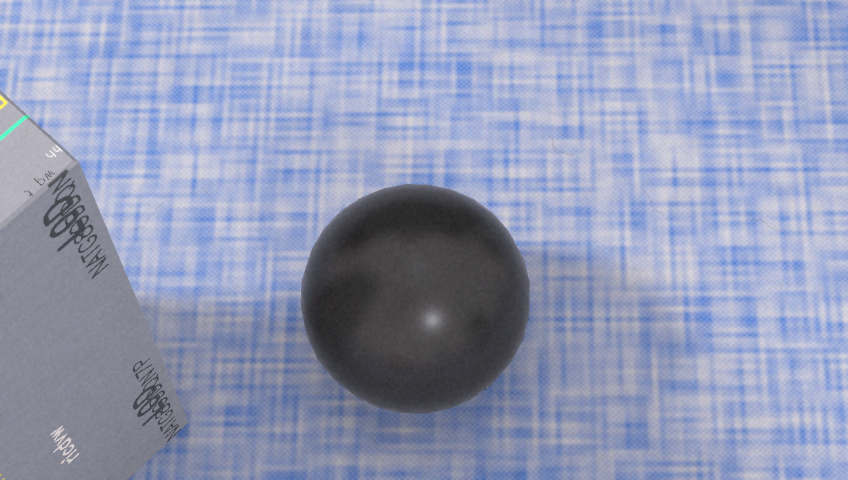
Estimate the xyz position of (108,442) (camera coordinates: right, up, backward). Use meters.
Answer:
(-0.089, -0.057, -0.550)

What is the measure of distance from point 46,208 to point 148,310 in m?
0.168

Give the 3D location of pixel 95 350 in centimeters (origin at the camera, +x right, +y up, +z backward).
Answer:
(-8.5, -2.9, -50.5)

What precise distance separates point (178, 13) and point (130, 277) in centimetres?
9.8

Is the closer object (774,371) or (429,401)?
(429,401)

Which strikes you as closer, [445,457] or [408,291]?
[408,291]

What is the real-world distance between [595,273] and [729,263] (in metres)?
0.042

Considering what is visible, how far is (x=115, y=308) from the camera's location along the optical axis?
0.498m

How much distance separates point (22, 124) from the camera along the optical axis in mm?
440

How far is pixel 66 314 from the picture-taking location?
480 millimetres

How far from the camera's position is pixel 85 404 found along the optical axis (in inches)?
20.56

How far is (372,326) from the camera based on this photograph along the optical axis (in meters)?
0.535

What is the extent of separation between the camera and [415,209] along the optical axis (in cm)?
54.4

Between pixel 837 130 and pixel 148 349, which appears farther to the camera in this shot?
pixel 837 130

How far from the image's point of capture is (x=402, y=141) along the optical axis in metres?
0.626

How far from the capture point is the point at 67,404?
51.4 cm

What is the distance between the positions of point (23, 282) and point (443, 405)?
0.480ft
